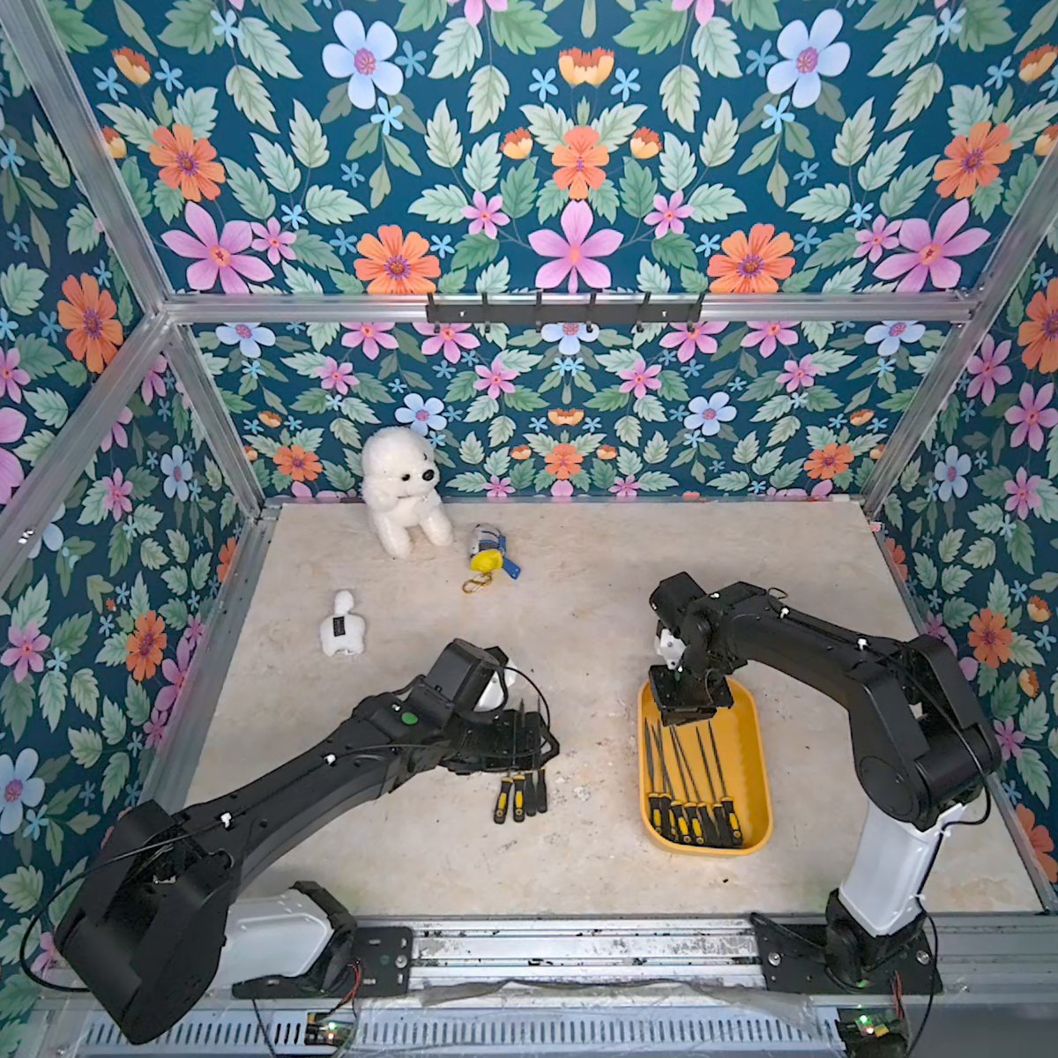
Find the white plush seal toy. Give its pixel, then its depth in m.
(400, 473), 1.028 m
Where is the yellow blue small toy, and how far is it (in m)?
(486, 549), 1.096 m
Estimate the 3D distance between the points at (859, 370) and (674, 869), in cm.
82.2
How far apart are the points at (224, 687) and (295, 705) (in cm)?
12.1
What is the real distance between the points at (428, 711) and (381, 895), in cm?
32.7
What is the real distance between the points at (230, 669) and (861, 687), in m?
0.887
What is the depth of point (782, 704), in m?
0.966
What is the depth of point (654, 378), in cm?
107.2
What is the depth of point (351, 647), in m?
1.010
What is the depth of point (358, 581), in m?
1.117
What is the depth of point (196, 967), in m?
0.430
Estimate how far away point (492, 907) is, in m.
0.796
